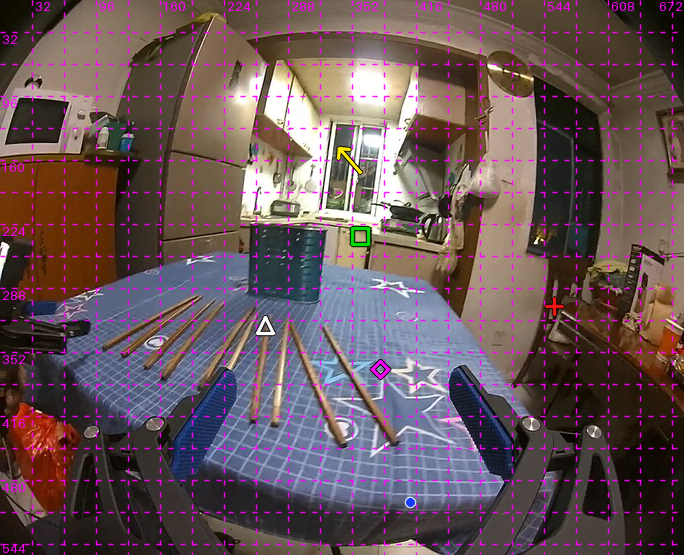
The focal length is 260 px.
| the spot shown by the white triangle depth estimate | 37 centimeters |
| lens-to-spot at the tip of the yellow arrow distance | 331 centimeters |
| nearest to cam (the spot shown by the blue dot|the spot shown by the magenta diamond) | the spot shown by the blue dot |
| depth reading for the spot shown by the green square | 305 centimeters |
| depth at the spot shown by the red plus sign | 128 centimeters |
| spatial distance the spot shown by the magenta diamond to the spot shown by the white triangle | 18 centimeters |
